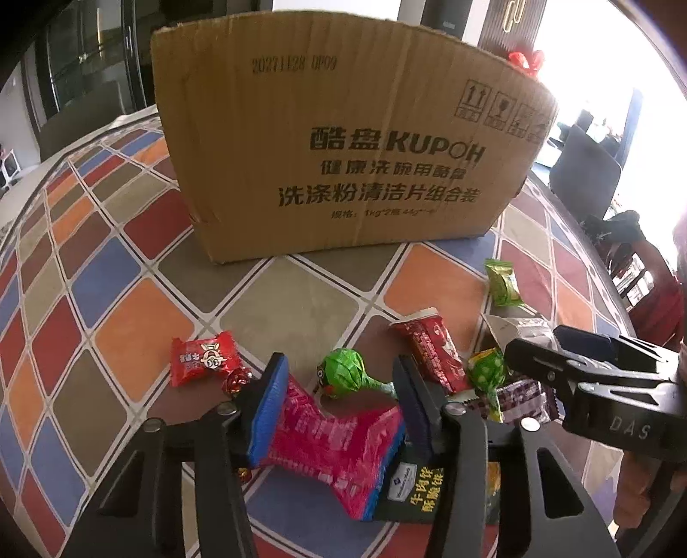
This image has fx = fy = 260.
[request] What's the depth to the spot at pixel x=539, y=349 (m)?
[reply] 0.107 meters
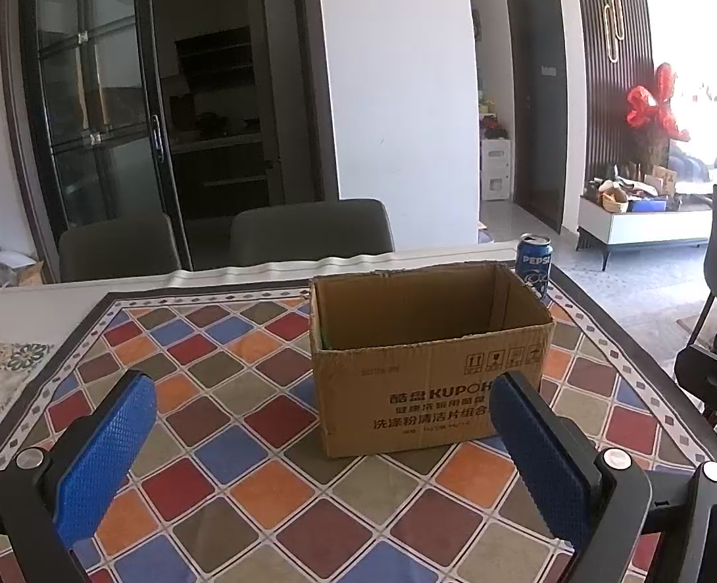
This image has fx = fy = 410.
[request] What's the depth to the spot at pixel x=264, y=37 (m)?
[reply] 1.476 meters
